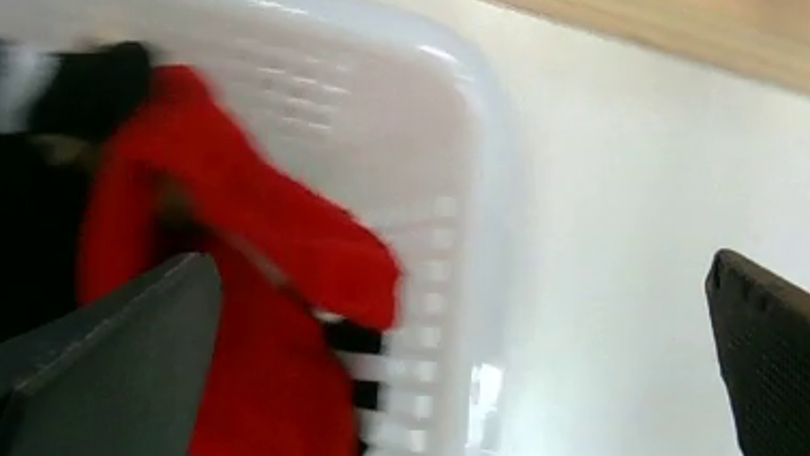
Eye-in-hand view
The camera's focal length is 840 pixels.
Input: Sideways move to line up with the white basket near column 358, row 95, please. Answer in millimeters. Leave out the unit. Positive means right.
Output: -33
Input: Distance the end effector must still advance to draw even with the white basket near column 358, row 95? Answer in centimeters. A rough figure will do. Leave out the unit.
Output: 12
